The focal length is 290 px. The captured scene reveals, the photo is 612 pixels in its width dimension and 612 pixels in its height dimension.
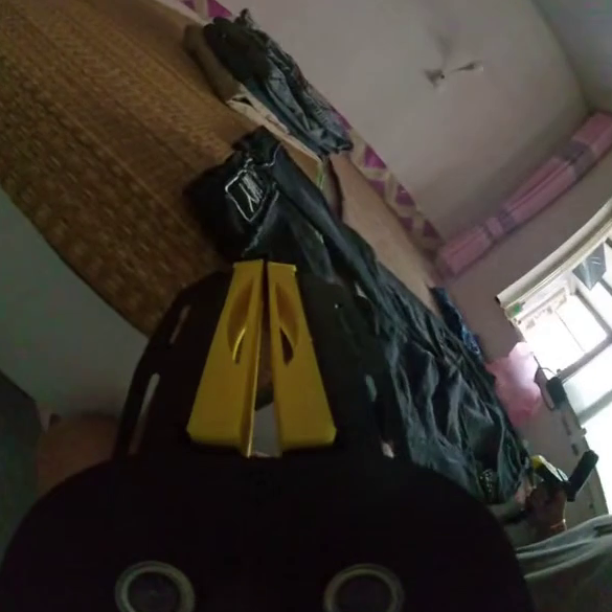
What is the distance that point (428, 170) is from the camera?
2555 millimetres

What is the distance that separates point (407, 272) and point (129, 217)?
3.445 feet

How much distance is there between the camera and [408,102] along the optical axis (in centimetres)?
215.3

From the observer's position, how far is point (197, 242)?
23.8cm

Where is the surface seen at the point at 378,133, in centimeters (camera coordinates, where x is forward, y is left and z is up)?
(236.1, -69.3, 152.7)

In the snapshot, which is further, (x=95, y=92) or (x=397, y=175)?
(x=397, y=175)

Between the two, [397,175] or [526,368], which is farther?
[397,175]

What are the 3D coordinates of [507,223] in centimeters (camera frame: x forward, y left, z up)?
(246.3, -198.7, 71.8)

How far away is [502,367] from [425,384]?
1.385 m

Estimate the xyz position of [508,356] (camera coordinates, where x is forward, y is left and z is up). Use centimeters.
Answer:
(155.2, -120.4, -33.2)

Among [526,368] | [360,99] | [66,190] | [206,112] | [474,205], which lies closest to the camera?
[66,190]

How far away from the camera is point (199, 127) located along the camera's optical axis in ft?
1.123

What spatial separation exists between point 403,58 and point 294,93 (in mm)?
2221

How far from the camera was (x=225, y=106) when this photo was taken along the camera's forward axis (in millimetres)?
491

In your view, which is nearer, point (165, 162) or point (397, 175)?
point (165, 162)

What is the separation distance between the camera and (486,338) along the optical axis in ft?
7.143

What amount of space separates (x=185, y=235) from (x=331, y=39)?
8.825 ft

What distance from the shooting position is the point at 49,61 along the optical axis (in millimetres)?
156

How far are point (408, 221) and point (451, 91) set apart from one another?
1336 millimetres

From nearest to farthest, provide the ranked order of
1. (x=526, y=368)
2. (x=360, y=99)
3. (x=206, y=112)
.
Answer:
(x=206, y=112) < (x=526, y=368) < (x=360, y=99)

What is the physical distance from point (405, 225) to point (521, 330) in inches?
58.29

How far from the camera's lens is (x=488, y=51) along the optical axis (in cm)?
170.8

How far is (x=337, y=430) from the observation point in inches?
2.67
